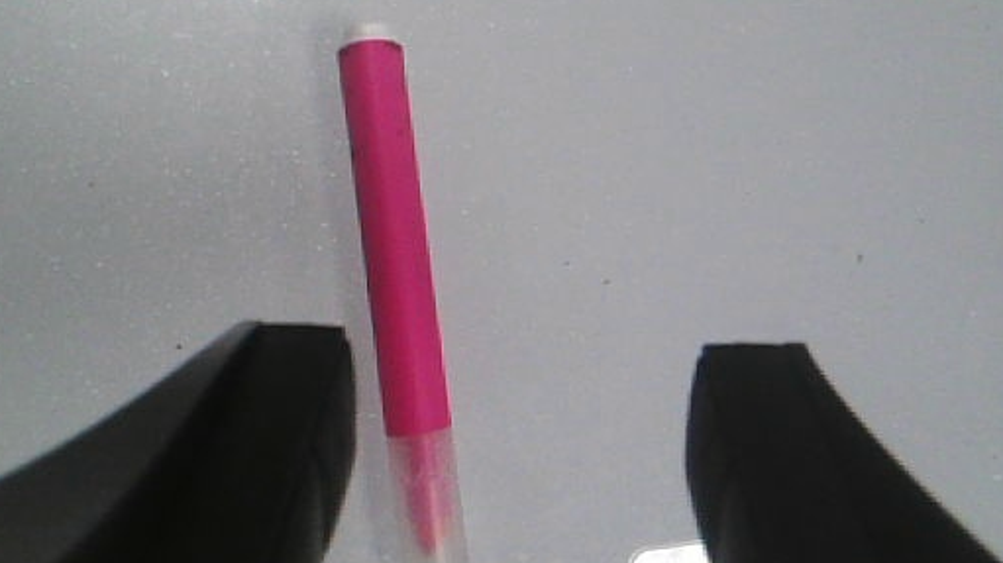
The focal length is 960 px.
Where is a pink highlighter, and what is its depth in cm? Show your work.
Location: (373, 81)
Opposite edges: (371, 318), (435, 309)
Apparent span = √((435 - 371)² + (318 - 309)²) = 65 px
True span ≈ 1.5 cm
Depth = focal length × true span / apparent span = 960 × 1.5 / 65 = 22.2 cm
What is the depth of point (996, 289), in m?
0.273
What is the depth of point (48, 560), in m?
0.069
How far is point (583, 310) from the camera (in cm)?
24.7
